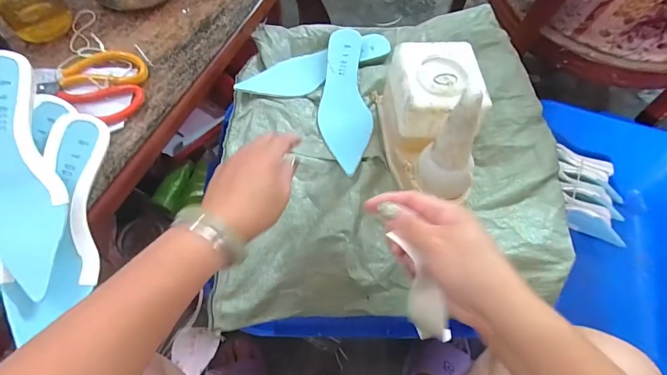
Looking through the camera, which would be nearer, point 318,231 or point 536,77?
point 318,231

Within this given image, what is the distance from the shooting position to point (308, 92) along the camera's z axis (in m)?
0.577

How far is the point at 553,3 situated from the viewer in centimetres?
73.6

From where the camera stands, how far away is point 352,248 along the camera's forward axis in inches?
18.27

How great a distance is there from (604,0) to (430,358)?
73.5 cm

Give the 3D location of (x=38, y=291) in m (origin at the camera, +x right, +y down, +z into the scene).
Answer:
(-0.267, 0.095, 0.340)

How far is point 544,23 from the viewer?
0.776m

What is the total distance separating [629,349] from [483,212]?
0.200 meters

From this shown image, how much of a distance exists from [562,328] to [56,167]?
478mm

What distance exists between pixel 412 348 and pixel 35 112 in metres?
0.719

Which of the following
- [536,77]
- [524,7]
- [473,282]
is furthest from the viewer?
[536,77]

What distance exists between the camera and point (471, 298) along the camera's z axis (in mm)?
274

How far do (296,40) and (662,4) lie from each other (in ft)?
2.055

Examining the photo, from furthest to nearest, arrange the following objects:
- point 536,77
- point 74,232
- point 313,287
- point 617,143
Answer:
1. point 536,77
2. point 617,143
3. point 313,287
4. point 74,232

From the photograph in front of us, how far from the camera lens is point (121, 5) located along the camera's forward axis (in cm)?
53.5

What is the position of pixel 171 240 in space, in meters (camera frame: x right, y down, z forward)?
(-0.130, 0.042, 0.301)

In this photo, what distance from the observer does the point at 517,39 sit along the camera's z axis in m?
0.819

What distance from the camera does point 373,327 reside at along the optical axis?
0.565 m

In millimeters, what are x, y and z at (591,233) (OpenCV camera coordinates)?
(614, 110, 894)

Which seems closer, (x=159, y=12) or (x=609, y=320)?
(x=159, y=12)

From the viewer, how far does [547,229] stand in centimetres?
47.7

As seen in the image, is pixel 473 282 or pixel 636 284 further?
pixel 636 284

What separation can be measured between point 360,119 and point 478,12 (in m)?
0.281
